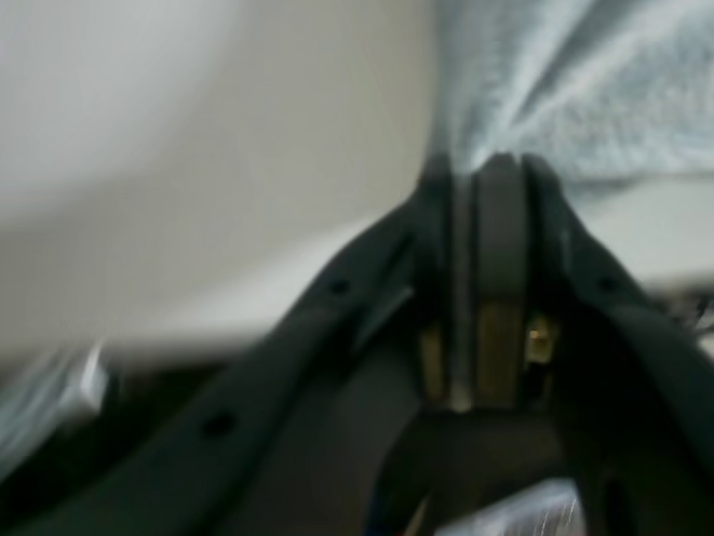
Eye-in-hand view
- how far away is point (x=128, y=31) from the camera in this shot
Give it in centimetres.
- 17.8 centimetres.
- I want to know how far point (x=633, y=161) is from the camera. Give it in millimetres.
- 138 millimetres.
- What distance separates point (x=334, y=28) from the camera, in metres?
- 0.160 metres.
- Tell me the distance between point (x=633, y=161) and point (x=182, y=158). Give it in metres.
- 0.132 metres.
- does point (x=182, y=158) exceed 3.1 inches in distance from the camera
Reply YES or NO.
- YES.
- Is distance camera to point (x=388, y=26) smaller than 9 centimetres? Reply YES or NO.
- NO.
